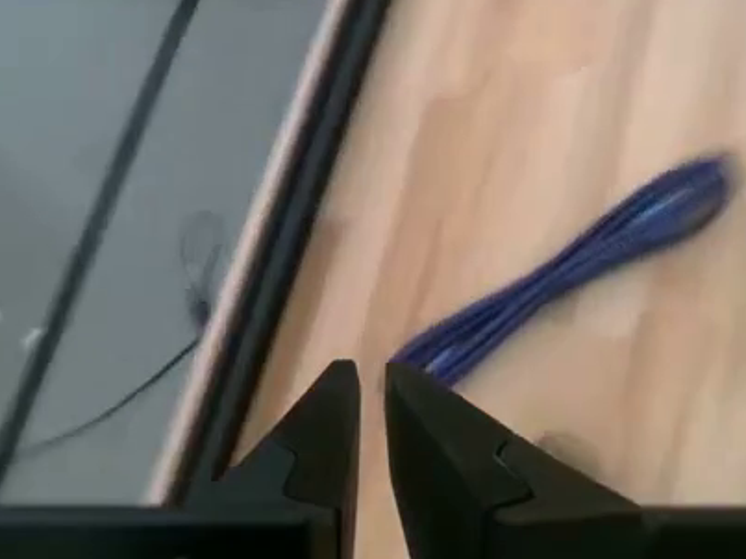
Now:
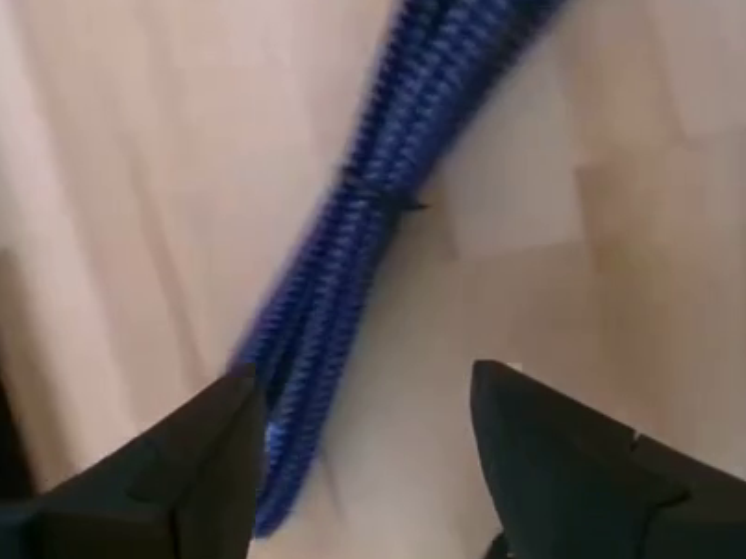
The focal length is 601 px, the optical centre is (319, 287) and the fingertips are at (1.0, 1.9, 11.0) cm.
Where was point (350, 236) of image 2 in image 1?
[530, 294]
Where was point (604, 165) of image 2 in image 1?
[654, 314]
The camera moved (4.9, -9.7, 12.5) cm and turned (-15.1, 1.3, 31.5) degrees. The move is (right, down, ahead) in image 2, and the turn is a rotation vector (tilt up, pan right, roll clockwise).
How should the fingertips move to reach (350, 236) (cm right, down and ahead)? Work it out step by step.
Same point in image 1: (530, 294)
Lens distortion: small
With the camera's turn undone = (530, 294) rotated by (15.1, -1.3, -31.5) degrees = (454, 25)
Disparity in y = 25 - 236 = -211 px
Pixels from centre = 25 - 287 = -262 px
Depth = (focal length * move down - pixels from centre * move ahead) / disparity = (601 * (-9.7) - (-262) * 12.5) / (-211) = (-5829.7 - (-3275)) / (-211) = -2554.7 / (-211) = 12.1 cm
Right of the camera = (x - centre x) * depth / focal length = (350 - 319) * 12.1 / 601 = 0.6 cm
Down from the camera = (y - centre y) * depth / focal length = (236 - 287) * 12.1 / 601 = -1.0 cm
From the fingertips = (right, down, depth) - fingertips = (0.6, -1.0, 12.1) - (1.0, 1.9, 11.0) = (-0.4, -2.9, 1.1) cm
Between the fingers? no
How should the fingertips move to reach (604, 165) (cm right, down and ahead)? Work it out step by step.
Same point in image 1: (654, 314)
Lens distortion: small
With the camera's turn undone = (654, 314) rotated by (15.1, -1.3, -31.5) degrees = (577, -25)
Disparity in y = -25 - 165 = -190 px
Pixels from centre = -25 - 287 = -312 px
Depth = (focal length * move down - pixels from centre * move ahead) / disparity = (601 * (-9.7) - (-312) * 12.5) / (-190) = (-5829.7 - (-3900)) / (-190) = -1929.7 / (-190) = 10.2 cm
Right of the camera = (x - centre x) * depth / focal length = (604 - 319) * 10.2 / 601 = 4.8 cm
Down from the camera = (y - centre y) * depth / focal length = (165 - 287) * 10.2 / 601 = -2.1 cm
From the fingertips = (right, down, depth) - fingertips = (4.8, -2.1, 10.2) - (1.0, 1.9, 11.0) = (3.8, -4.0, -0.8) cm
Between the fingers? no
